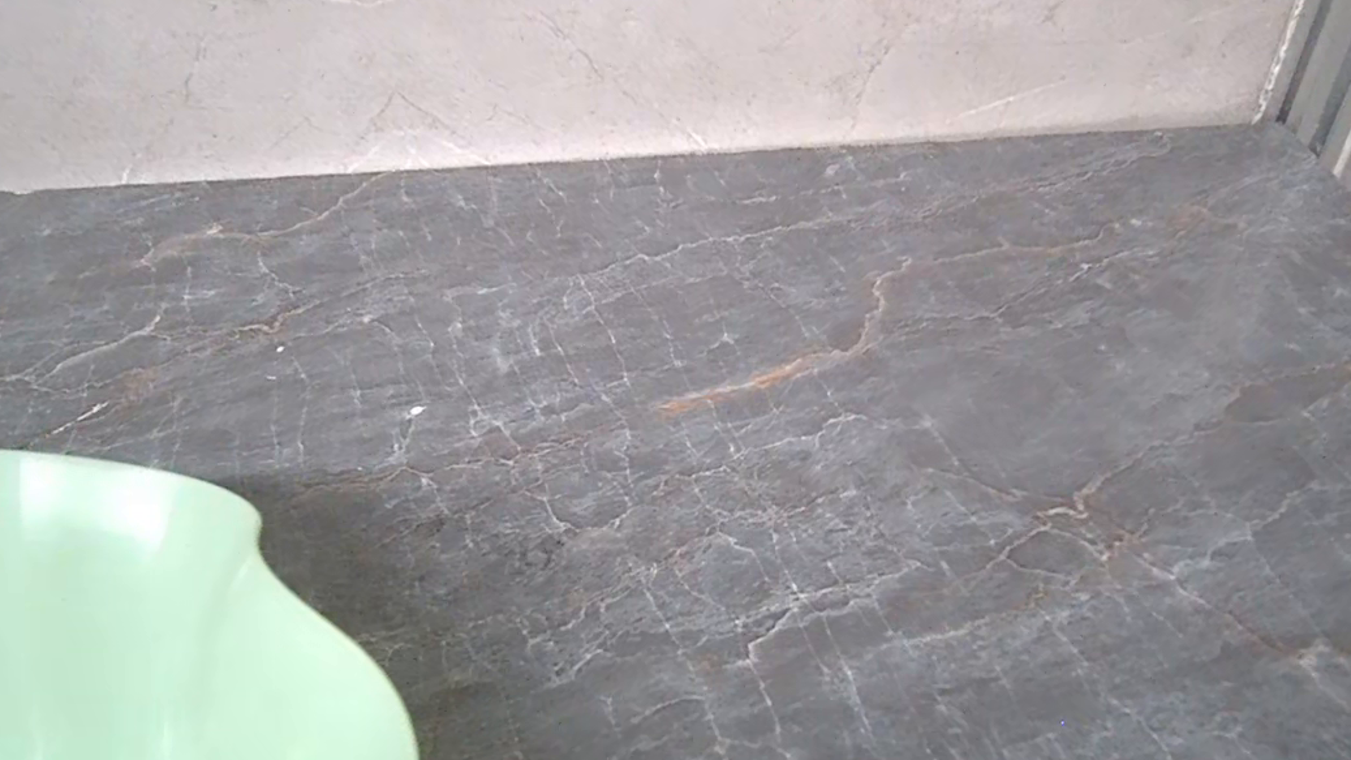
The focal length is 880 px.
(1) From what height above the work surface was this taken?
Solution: 19.1 centimetres
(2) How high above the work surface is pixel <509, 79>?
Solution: 2.5 centimetres
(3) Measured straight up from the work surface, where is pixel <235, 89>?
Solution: 2.8 centimetres
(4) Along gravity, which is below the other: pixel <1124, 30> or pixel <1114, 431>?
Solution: pixel <1114, 431>
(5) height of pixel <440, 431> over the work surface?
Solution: 0.0 centimetres
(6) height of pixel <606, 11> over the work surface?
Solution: 4.9 centimetres
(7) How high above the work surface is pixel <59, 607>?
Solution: 4.5 centimetres
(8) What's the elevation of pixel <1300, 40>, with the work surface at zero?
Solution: 2.9 centimetres
